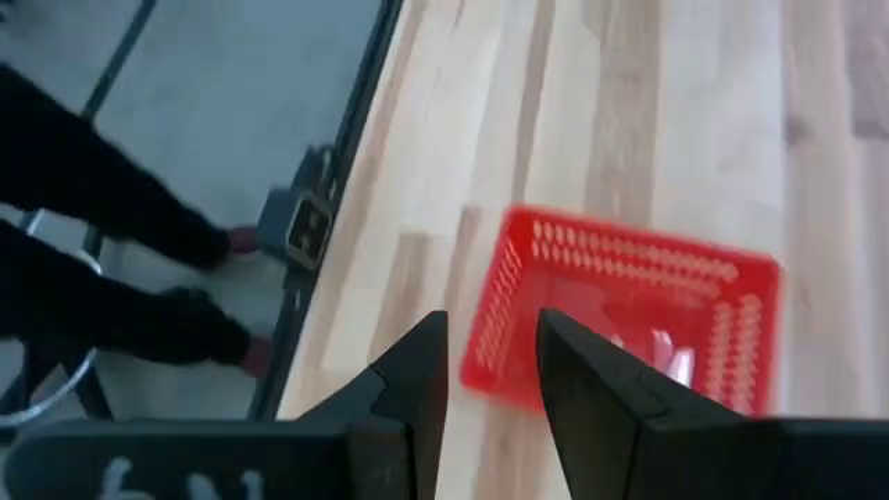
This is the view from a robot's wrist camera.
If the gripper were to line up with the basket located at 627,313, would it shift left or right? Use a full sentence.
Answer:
Horizontally, the basket located at 627,313 is offset from the gripper to the right.
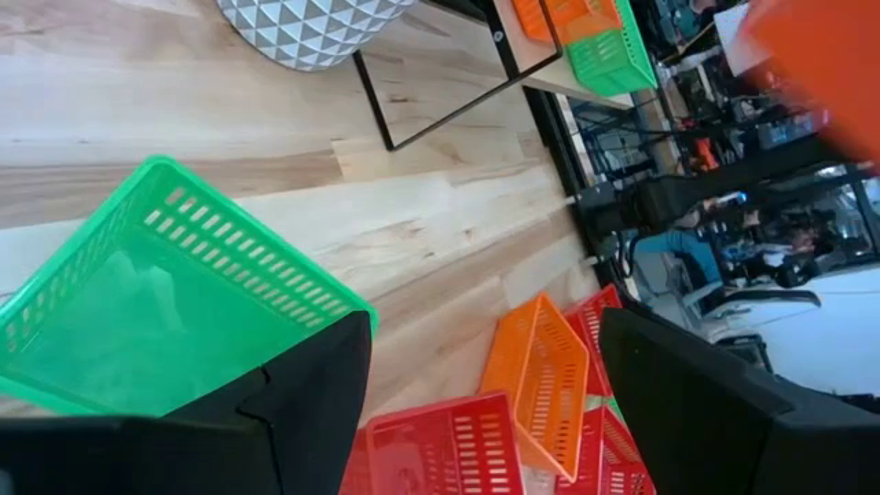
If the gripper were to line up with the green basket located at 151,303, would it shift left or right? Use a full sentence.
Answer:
Horizontally, the green basket located at 151,303 is offset from the gripper to the left.
